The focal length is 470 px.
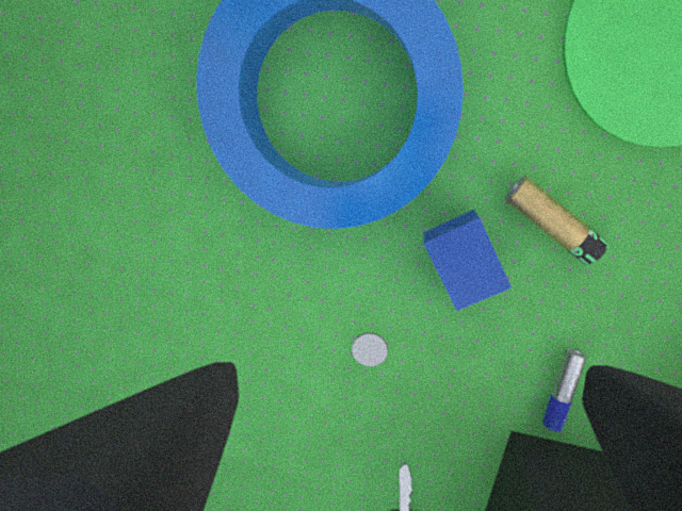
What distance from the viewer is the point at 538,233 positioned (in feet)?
0.72

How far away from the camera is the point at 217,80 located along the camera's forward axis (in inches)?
7.95

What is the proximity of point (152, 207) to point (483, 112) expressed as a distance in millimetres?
171

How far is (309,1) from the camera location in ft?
0.63

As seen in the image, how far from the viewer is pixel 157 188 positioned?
0.807 ft

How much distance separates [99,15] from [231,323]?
0.16 meters

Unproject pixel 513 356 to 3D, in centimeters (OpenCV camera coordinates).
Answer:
(9.0, 5.3, 23.9)

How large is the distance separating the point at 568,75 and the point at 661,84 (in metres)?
0.04

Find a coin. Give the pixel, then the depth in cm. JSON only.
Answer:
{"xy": [370, 349], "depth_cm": 24.9}

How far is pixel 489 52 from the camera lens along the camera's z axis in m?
0.20

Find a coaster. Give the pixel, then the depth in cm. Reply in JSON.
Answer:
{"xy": [675, 63], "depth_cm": 18.8}

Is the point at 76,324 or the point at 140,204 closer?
the point at 140,204

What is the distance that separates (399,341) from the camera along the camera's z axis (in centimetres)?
24.7

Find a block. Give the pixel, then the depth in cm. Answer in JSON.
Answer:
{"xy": [466, 260], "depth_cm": 20.7}

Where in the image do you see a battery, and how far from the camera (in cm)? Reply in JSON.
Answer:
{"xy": [564, 389], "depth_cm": 22.9}

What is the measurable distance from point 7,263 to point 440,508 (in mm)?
282

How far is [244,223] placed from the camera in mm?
243

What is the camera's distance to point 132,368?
27.9 cm

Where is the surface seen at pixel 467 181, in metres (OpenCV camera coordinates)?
(0.060, -0.035, 0.219)

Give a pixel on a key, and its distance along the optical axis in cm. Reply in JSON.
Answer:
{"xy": [404, 488], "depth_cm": 26.8}

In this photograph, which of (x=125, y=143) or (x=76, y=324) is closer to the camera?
(x=125, y=143)
